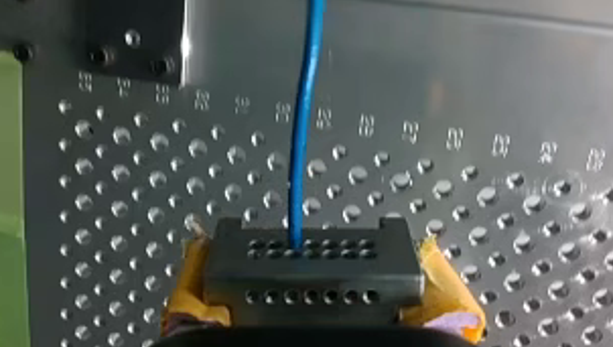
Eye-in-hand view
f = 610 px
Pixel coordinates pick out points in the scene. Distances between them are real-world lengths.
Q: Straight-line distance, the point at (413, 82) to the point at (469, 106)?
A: Straight line: 0.027 m.
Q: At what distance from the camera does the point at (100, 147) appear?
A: It's roughly 0.310 m from the lens.
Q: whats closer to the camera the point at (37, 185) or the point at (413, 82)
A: I'd say the point at (413, 82).
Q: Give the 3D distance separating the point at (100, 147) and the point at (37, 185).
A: Around 0.044 m, point to point.
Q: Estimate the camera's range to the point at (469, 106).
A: 0.270 m or so.
